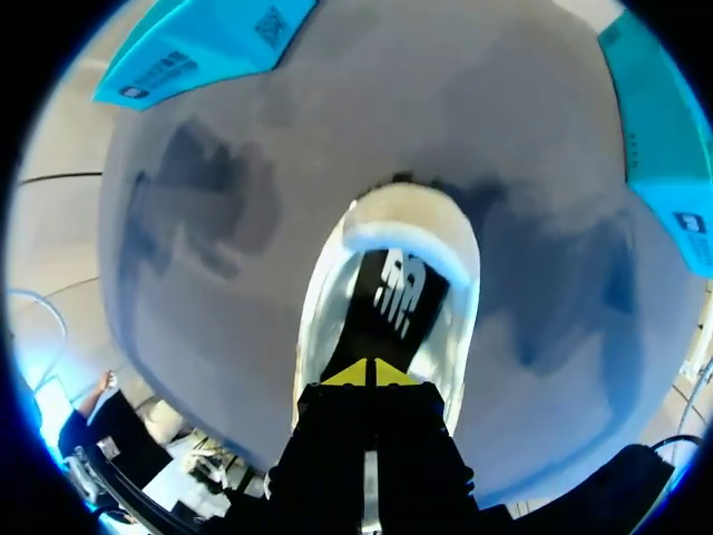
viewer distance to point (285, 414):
0.246 metres
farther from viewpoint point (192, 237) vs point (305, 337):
point (192, 237)
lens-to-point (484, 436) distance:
0.216 metres
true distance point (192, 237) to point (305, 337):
0.214 metres
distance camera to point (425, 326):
0.145 metres
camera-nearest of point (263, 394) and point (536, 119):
point (536, 119)
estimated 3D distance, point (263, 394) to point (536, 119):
0.420 metres
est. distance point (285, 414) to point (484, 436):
0.252 metres
